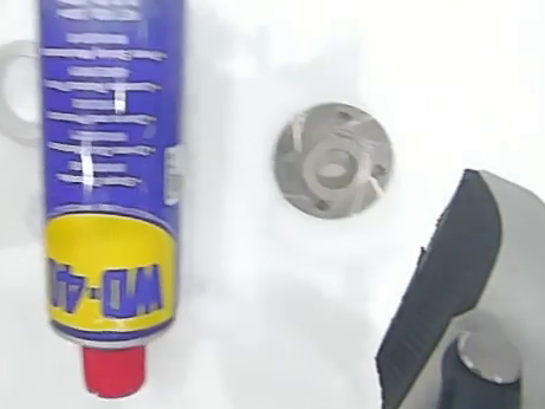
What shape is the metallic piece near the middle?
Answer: Round, with a hole in the centre
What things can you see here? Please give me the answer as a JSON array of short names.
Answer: ["WD-40 can", "metallic disc with holes", "pale ring-like object", "gripper part", "white surface"]
How wide is the round flange at pixel (331, 160), for grasping purposes?
Answer: about 5.6 centimeters
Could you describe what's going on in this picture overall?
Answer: The camera looks down on a bright white surface with a blue and yellow WD-40 can at the left, its red cap pointing toward the bottom of the picture. A metallic disc with holes in it lies near the middle, and a pale ring-like object is partly hidden behind the can. Part of a gripper, grey with a dark pad, reaches in from the lower right.
